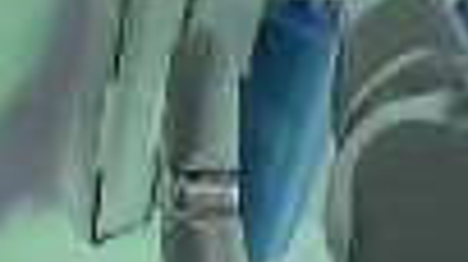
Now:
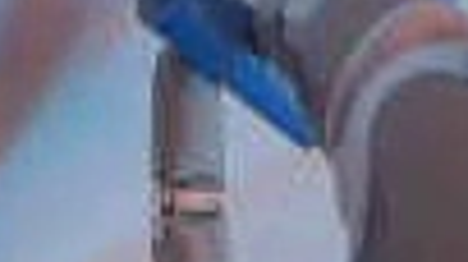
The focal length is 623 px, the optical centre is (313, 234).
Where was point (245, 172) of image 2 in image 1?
out of view
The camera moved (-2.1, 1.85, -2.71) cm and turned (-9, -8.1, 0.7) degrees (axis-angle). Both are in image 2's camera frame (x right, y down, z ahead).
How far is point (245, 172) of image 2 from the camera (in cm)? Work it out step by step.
In image 1: out of view, so can't triangulate
Depth ≈ 21.7 cm
